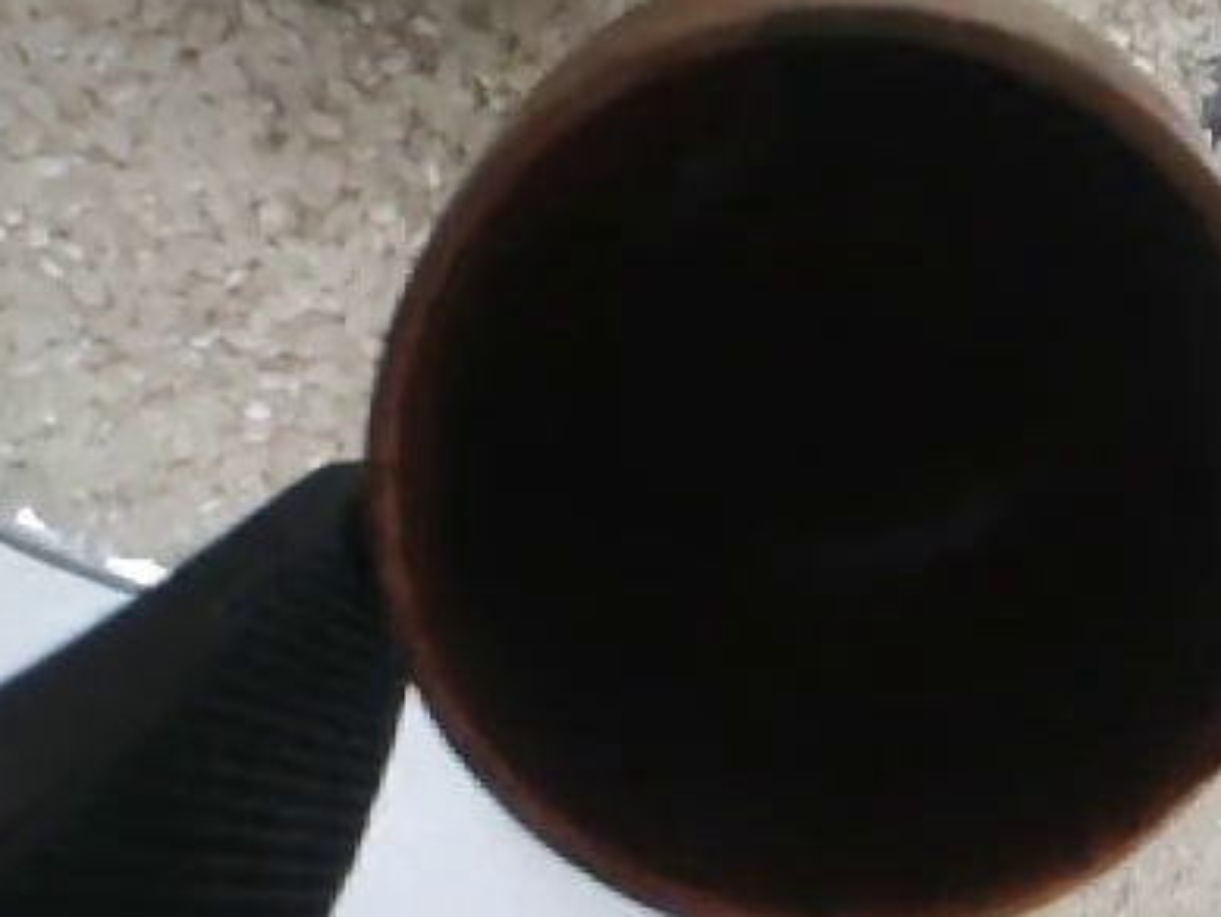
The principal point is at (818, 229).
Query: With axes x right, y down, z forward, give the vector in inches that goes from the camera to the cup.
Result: (0.1, 0.9, 6.5)
